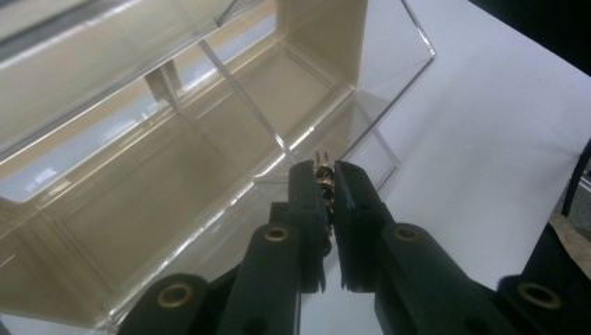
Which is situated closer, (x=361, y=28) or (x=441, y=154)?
(x=361, y=28)

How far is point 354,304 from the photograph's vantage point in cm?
32.5

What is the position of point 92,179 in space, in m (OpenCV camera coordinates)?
(-0.144, 0.008, 0.213)

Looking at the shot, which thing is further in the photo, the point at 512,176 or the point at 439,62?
the point at 439,62

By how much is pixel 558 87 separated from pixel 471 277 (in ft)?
1.217

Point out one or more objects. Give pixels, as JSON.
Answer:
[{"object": "small brass clip", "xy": [322, 175]}]

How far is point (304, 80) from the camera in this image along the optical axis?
274 mm

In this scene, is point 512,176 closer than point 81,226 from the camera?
No

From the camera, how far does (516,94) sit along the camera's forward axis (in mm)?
477

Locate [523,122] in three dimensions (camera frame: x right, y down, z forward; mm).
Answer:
(346, -69, 456)

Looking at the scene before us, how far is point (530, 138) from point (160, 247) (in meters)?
0.509

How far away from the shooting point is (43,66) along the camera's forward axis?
111 millimetres

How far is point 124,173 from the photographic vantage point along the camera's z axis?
0.218m

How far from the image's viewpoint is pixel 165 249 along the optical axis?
0.208m

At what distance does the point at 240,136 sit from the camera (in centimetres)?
24.3

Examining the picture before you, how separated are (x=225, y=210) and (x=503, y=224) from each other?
1.178 feet

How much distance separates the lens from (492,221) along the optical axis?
0.385 meters

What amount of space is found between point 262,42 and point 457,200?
30.9cm
